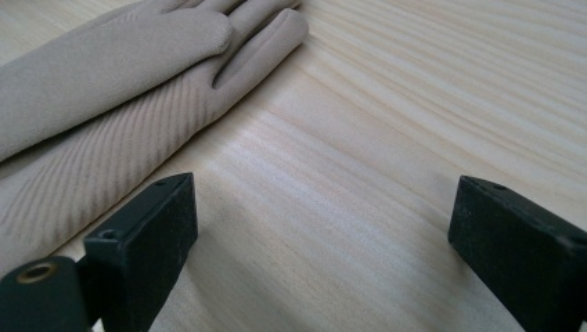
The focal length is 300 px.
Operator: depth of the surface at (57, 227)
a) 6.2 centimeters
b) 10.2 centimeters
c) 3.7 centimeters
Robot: b
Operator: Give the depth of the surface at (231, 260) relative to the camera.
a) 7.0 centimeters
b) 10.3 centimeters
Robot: b
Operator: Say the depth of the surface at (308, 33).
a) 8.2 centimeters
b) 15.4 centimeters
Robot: b
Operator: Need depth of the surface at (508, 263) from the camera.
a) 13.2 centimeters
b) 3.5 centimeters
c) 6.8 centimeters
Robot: c
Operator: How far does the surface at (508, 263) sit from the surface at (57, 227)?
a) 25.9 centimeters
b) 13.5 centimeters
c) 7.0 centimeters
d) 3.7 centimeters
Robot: b
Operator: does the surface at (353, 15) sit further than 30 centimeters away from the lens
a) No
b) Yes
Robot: a
